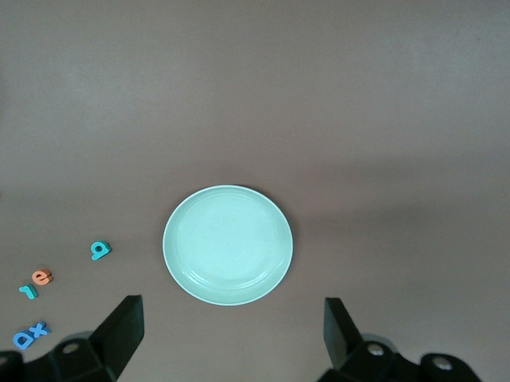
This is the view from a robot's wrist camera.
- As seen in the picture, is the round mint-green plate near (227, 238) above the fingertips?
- yes
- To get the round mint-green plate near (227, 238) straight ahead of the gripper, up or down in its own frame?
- down
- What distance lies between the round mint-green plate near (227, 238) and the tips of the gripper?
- around 33 cm
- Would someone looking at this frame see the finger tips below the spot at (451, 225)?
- yes
